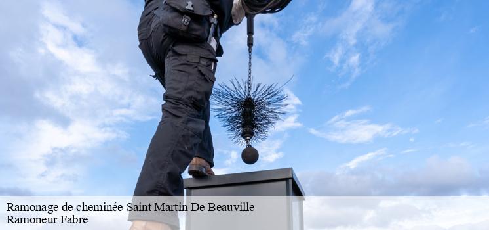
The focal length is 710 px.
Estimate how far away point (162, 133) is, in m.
2.513
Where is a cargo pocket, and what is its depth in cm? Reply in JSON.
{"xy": [177, 76], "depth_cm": 261.5}
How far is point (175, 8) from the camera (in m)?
2.657
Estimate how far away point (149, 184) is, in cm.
242.5
